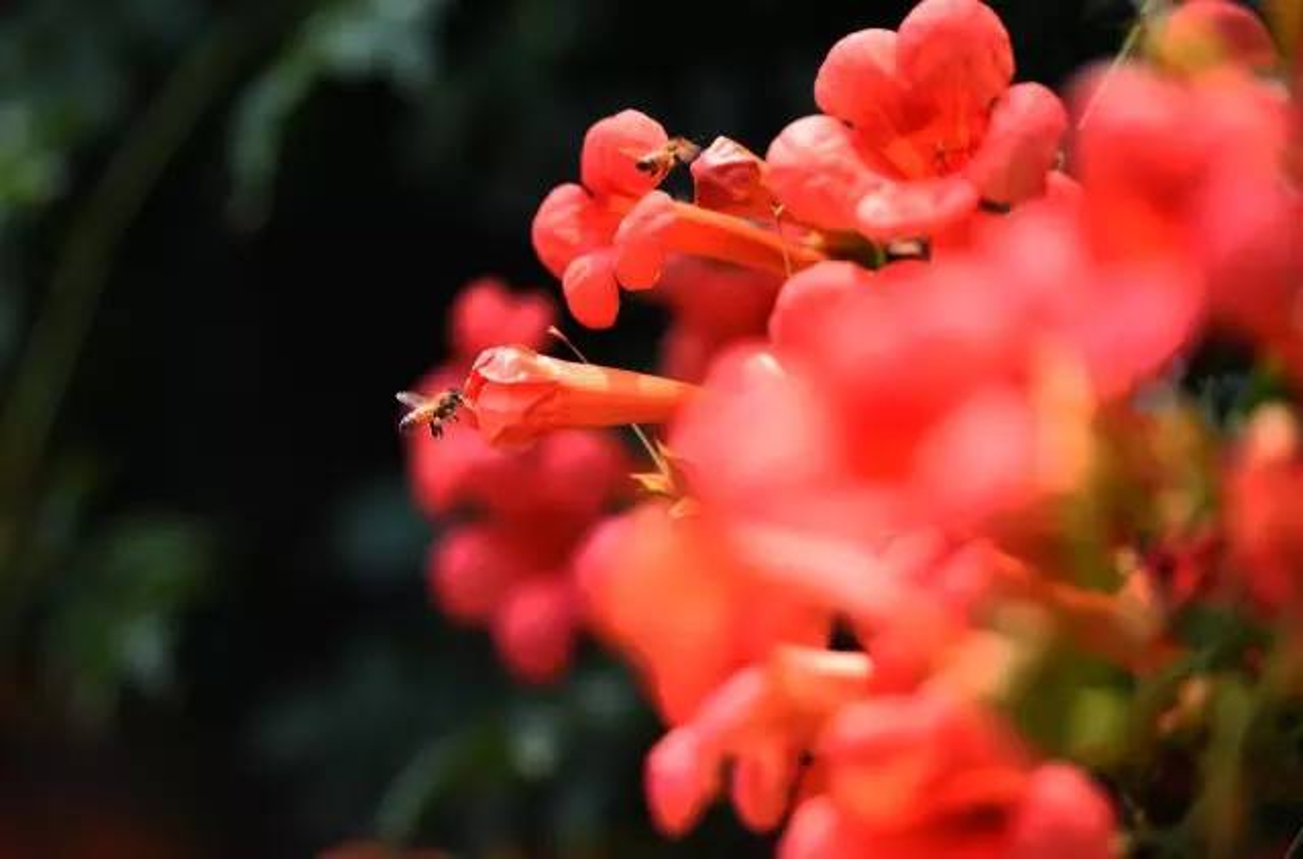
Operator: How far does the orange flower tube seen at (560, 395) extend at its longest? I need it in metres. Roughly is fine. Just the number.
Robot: 0.05
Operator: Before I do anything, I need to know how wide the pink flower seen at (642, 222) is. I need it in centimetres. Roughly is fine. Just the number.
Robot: 4
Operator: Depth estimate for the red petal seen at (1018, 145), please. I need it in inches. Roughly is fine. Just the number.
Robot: 26
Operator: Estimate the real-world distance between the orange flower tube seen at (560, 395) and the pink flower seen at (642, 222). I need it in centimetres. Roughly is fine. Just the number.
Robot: 5
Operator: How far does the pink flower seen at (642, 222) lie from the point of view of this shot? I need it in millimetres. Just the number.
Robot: 717
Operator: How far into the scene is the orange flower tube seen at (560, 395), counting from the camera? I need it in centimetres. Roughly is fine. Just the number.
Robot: 75
